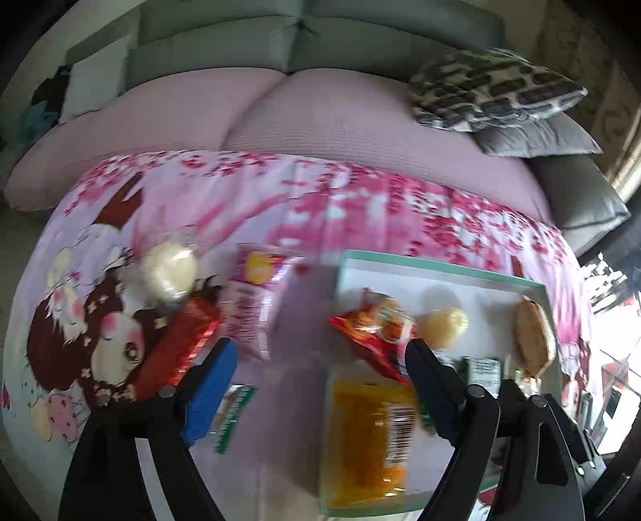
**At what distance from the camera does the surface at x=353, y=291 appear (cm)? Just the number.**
23.4

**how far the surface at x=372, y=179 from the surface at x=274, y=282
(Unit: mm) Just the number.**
214

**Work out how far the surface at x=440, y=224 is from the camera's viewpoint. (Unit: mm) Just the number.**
292

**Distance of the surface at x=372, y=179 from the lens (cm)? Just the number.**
31.8

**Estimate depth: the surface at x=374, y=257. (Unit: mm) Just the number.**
228

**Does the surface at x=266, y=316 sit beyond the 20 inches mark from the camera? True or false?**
False

